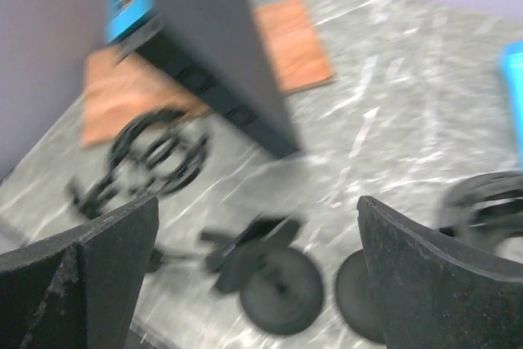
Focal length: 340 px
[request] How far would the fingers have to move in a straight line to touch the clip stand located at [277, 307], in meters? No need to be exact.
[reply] 0.31 m
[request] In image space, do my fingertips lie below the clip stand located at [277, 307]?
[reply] no
